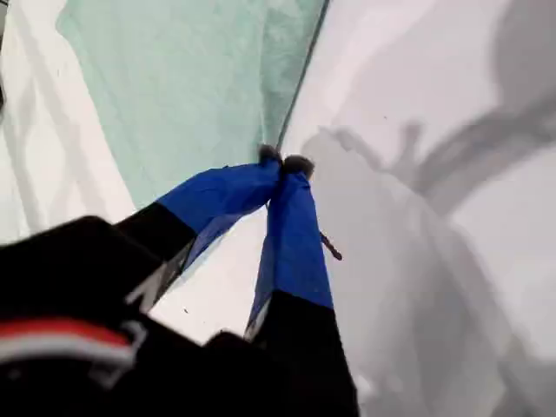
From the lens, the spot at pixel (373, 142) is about 19.8 cm away.
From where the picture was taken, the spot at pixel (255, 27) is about 23.7 cm away.
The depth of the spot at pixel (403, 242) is 19.1 cm.
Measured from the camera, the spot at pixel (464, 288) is 17.5 cm away.
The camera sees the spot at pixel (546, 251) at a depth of 15.5 cm.
